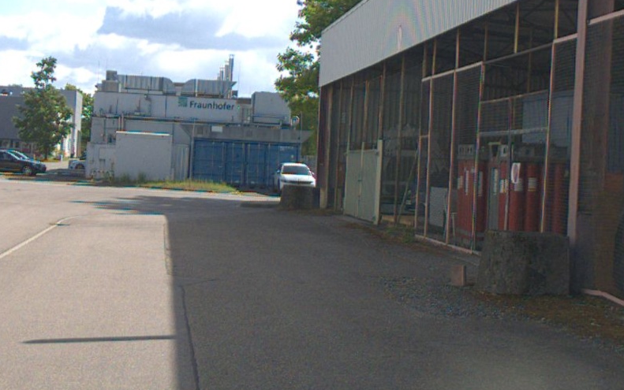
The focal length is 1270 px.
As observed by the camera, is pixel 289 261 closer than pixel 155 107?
Yes

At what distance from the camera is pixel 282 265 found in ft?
62.7

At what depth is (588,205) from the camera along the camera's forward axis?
1631cm

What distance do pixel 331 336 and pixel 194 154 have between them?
195 ft

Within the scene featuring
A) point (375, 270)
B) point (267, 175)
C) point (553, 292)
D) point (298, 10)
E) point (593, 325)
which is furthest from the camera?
point (267, 175)

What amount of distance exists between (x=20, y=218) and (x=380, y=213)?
9004 millimetres

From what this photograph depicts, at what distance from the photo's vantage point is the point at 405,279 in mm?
17598

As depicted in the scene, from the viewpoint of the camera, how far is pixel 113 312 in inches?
504

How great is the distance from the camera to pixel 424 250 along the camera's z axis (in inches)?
911

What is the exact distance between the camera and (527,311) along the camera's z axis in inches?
556

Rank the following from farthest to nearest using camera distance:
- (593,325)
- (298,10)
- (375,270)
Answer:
(298,10) > (375,270) > (593,325)

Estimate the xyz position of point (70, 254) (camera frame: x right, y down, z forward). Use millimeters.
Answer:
(-3869, 908, 20194)

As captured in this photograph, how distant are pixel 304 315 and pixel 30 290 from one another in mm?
3577

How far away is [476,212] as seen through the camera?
74.5 ft

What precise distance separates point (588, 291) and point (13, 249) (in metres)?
9.52

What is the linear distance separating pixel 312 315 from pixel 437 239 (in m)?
12.7

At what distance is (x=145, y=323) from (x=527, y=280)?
5.64m

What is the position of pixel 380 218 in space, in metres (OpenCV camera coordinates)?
(1.70, 0.56, 32.41)

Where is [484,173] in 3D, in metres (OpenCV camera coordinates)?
(3.09, -0.38, 23.52)

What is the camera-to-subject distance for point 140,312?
1270 cm

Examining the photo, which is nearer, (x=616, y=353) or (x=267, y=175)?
(x=616, y=353)

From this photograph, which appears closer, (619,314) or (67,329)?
(67,329)

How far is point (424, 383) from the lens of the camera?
9207 millimetres
